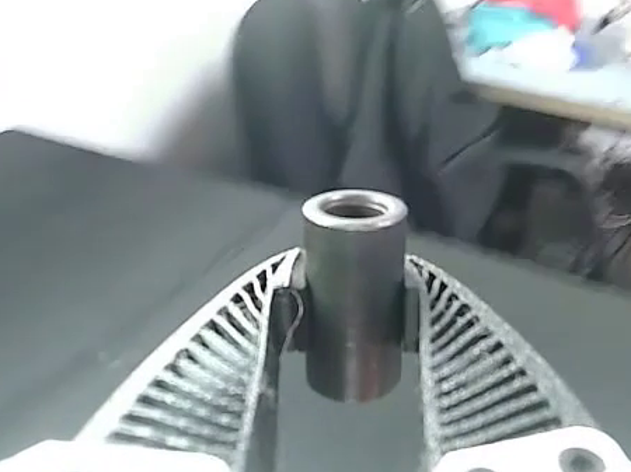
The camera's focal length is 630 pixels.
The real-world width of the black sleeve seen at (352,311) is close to 1.9 cm.
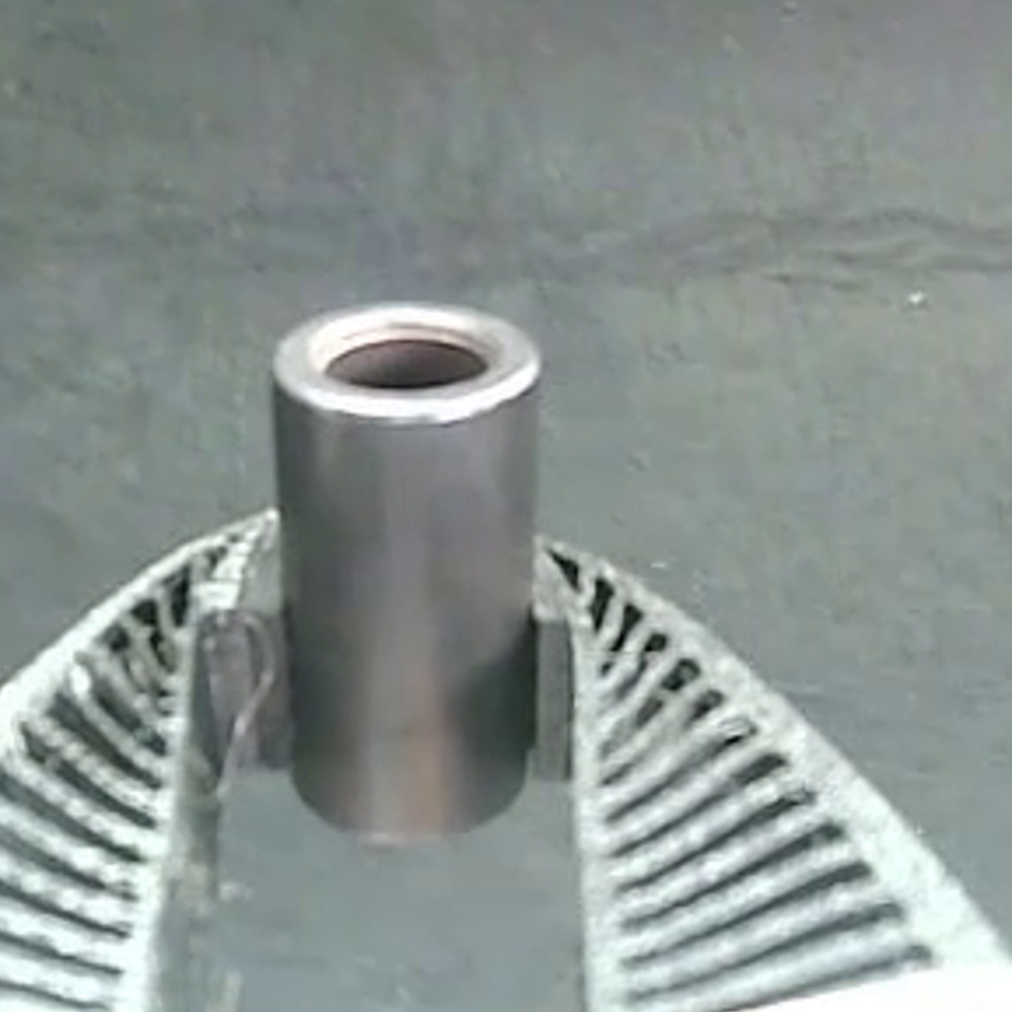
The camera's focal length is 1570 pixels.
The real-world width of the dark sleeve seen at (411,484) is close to 1.9 cm.
